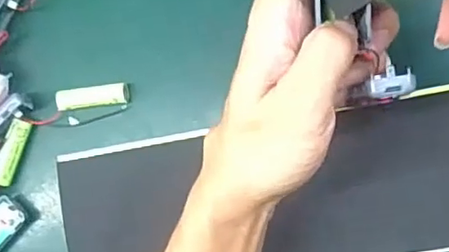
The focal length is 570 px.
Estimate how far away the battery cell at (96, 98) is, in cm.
40.8
